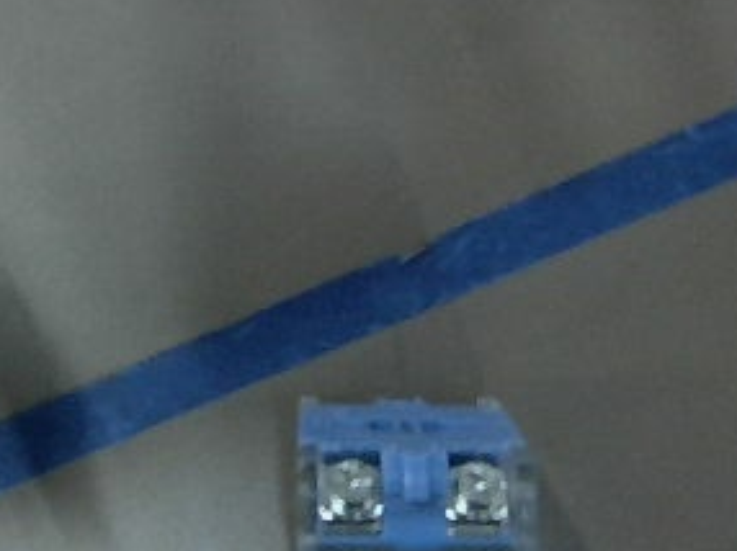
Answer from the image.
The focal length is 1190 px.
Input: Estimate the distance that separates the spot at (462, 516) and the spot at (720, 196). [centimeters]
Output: Somewhere around 6.6 cm.
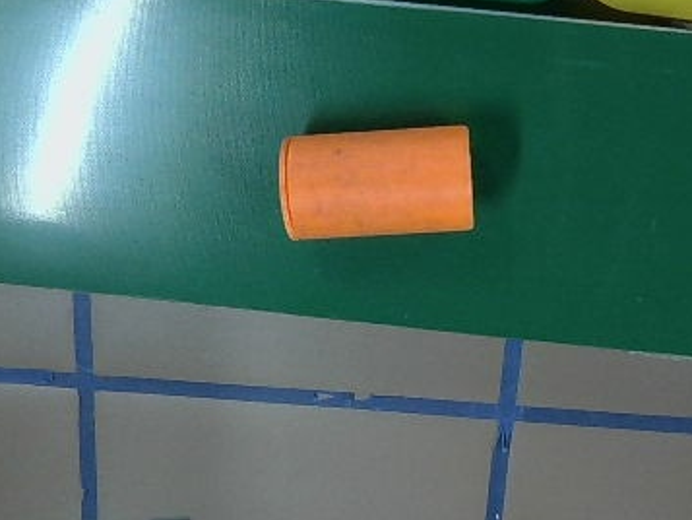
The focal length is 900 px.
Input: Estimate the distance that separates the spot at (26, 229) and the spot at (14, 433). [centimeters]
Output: Somewhere around 17.7 cm.
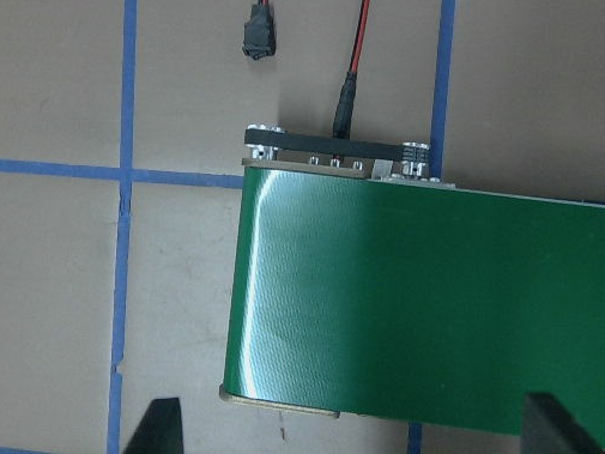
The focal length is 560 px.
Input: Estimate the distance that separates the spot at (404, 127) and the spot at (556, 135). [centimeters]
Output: Somewhere around 11.0 cm.
